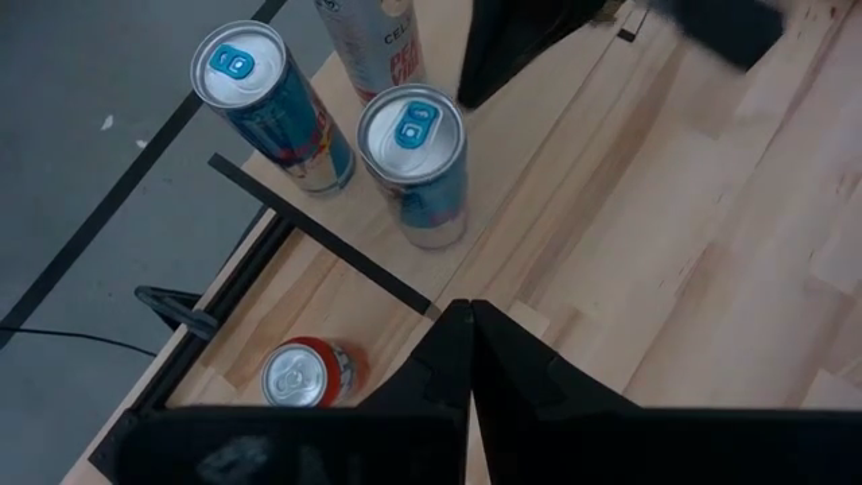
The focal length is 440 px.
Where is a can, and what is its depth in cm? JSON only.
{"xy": [249, 82], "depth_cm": 22.2}
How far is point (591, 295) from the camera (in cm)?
45.0
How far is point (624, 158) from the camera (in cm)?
48.0
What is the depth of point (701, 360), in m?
0.425
